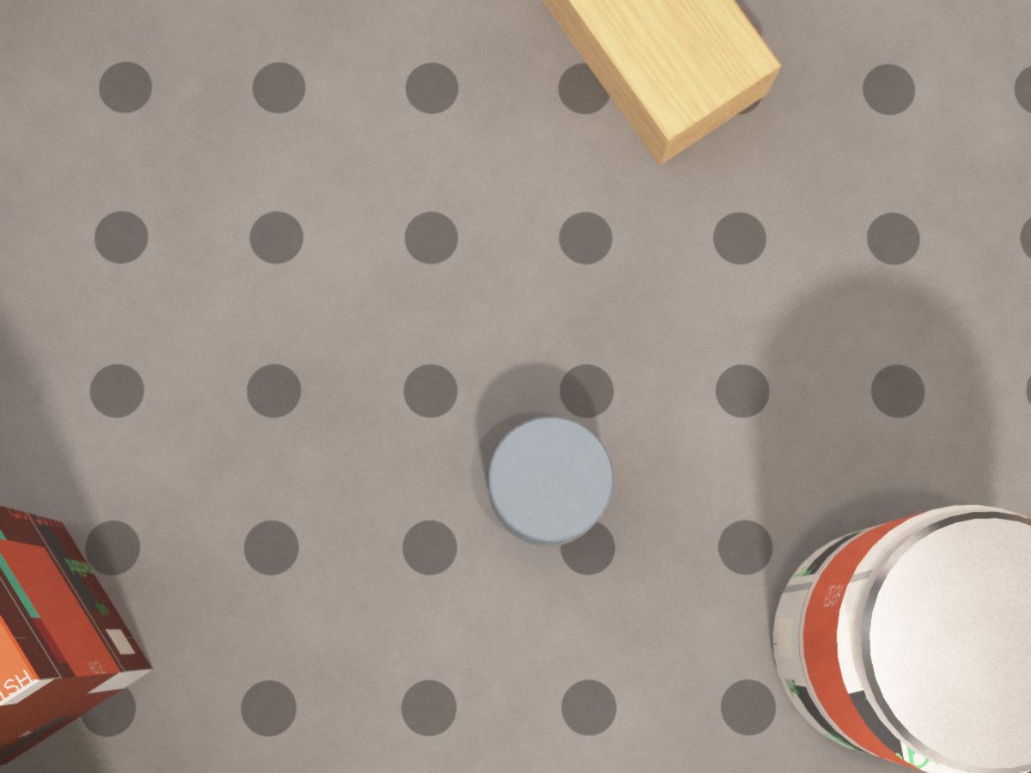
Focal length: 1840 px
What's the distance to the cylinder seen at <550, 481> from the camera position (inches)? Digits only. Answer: 23.8
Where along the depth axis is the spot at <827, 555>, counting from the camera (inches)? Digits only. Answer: 23.2
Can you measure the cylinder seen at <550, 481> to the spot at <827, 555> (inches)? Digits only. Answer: 3.7
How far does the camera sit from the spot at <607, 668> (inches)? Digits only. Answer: 24.9
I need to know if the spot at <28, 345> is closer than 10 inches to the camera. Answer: no
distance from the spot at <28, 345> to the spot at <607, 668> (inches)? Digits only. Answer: 9.1
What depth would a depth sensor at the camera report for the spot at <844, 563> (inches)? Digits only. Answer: 21.3
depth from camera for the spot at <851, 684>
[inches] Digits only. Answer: 20.1
